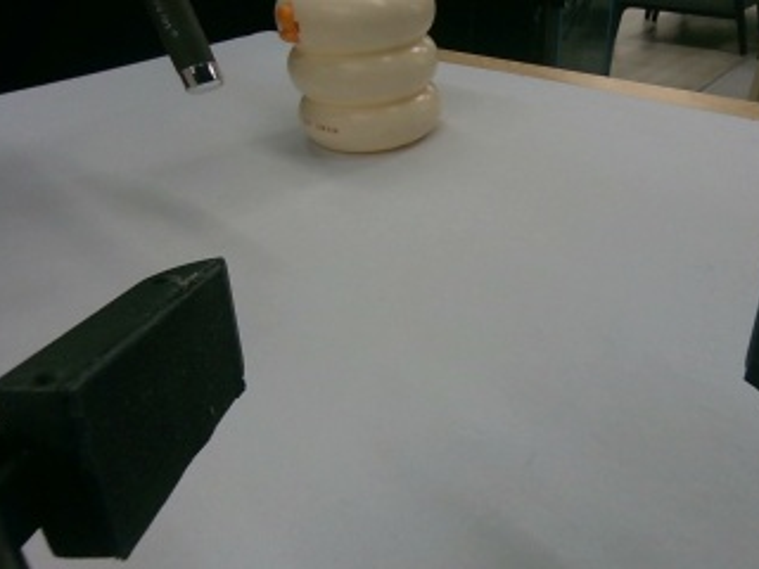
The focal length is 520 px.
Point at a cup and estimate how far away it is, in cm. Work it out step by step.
Pixel: (364, 72)
Edge pixels: (292, 77), (432, 77)
Span in pixels = 432 - 292 = 140 px
True span ≈ 9.1 cm
Distance from the camera = focal length × true span / span in pixels = 520 × 9.1 / 140 = 33.8 cm
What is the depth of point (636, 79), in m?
2.669
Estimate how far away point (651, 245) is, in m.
0.256
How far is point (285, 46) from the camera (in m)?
0.620
